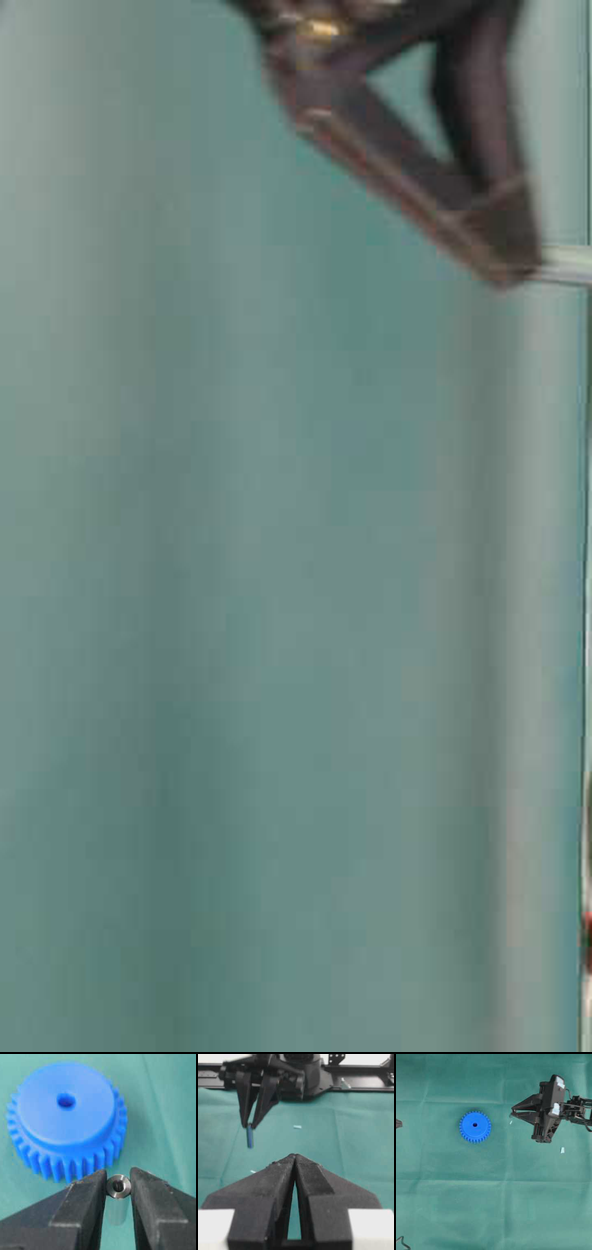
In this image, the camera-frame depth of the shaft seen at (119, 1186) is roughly 160 millimetres.
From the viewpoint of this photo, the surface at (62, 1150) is 220 millimetres away.
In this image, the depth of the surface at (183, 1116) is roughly 304 millimetres.
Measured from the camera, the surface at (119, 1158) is 285 millimetres away.
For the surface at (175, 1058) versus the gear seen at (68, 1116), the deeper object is the surface at (175, 1058).
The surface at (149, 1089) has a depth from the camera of 316 millimetres.
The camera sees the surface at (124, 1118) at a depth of 241 millimetres.
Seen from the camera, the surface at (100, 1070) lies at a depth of 326 millimetres.
